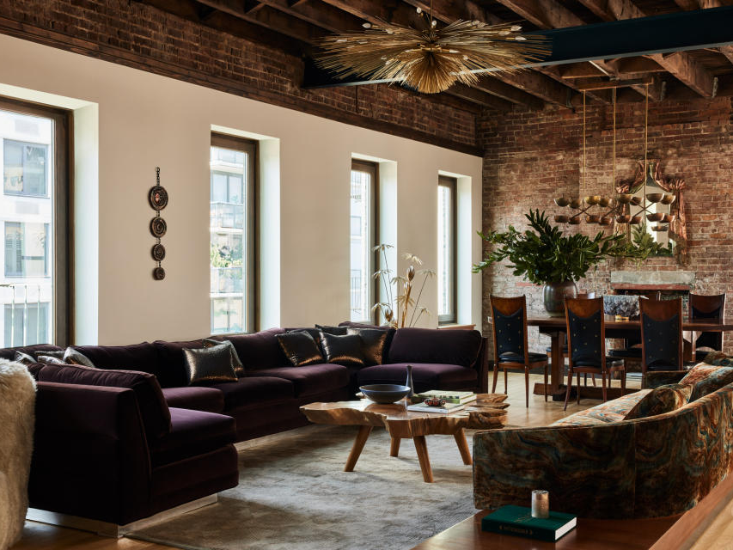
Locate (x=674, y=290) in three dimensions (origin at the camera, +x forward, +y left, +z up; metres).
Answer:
(9.96, -3.74, -0.19)

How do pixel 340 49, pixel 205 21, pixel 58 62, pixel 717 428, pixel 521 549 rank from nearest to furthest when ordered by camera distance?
pixel 521 549 → pixel 717 428 → pixel 340 49 → pixel 58 62 → pixel 205 21

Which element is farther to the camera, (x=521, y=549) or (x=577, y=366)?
(x=577, y=366)

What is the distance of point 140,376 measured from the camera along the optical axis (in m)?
4.13

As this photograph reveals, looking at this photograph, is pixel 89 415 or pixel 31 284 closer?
pixel 89 415

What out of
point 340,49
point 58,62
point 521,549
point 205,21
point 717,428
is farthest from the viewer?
point 205,21

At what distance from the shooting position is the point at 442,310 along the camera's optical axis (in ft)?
35.6

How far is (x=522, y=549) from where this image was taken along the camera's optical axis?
2.93 m

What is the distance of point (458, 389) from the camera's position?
700 centimetres

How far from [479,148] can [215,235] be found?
4.99 meters

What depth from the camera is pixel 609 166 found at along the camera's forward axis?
1039 centimetres

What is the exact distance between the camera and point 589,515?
3.34m

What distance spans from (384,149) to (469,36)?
4.94m

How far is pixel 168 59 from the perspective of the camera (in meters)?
6.74

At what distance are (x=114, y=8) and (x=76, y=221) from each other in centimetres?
165

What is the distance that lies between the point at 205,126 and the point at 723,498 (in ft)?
16.1

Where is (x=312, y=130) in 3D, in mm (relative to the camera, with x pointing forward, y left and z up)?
(8242, 545, 1457)

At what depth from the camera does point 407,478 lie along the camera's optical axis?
5.12 m

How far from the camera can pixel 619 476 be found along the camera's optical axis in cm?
331

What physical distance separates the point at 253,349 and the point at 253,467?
4.81 feet

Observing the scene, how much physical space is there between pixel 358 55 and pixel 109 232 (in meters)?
2.56

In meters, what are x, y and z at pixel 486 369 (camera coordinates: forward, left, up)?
(7.31, -1.07, -0.85)

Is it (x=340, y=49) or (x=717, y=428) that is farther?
(x=340, y=49)
